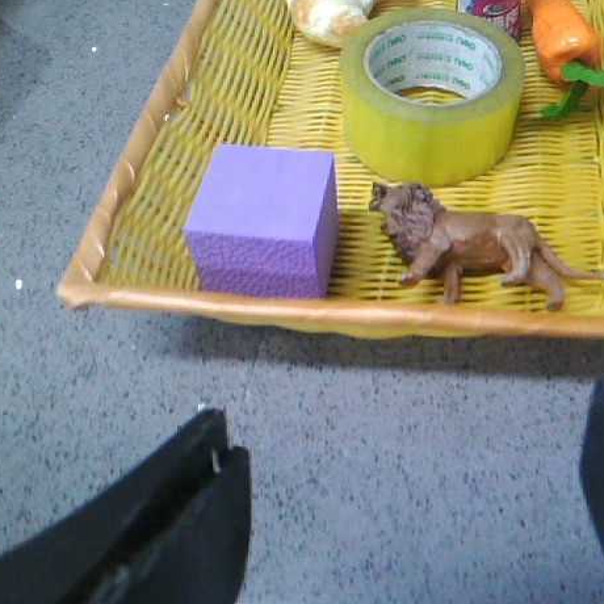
(1) To approach the purple sponge block at 260,230 from its side facing away from the gripper, should you come in from the left or right, in the camera's view?
Solution: left
(2) To widen the gap between the purple sponge block at 260,230 and the yellow-green tape roll at 430,143 by moving only the purple sponge block at 260,230, should it be shoved right or left in the image?
Solution: left
